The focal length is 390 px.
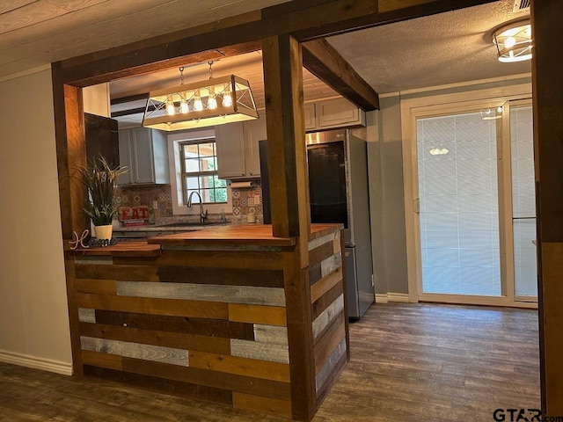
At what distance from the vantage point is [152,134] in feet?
16.5

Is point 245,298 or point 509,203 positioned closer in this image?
point 245,298

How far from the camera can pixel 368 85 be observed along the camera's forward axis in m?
3.65

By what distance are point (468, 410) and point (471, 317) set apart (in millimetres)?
1635

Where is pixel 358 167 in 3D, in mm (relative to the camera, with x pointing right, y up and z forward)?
(755, 427, 3812)

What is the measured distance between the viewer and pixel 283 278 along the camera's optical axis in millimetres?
2023

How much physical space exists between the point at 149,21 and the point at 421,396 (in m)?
2.58

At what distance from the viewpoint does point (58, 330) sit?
2.79 m

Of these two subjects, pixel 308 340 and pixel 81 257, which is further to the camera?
pixel 81 257

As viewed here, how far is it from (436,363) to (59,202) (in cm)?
282

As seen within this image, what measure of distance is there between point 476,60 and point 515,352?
225cm

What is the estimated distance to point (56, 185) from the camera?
8.82 ft

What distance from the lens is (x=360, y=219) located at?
3.81 m

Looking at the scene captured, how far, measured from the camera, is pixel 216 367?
2242 mm

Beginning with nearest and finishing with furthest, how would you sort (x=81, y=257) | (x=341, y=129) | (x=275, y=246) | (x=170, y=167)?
1. (x=275, y=246)
2. (x=81, y=257)
3. (x=341, y=129)
4. (x=170, y=167)

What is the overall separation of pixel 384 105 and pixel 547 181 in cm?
272

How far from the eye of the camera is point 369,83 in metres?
3.60

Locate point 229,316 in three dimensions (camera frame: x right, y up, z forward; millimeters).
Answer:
(-294, -595, 2180)

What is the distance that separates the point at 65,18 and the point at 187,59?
63 centimetres

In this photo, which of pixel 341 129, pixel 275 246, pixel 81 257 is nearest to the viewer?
pixel 275 246

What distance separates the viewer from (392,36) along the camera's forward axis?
252cm

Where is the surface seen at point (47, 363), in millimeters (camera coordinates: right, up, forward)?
(-1717, -1118, 2846)

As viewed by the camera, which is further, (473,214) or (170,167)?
(170,167)
